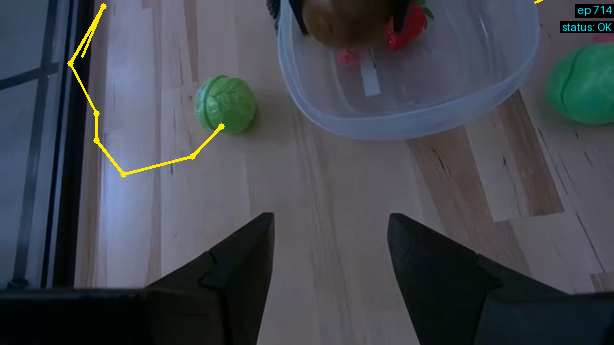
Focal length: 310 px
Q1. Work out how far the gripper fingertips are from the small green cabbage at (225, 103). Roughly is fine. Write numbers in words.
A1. Seven inches

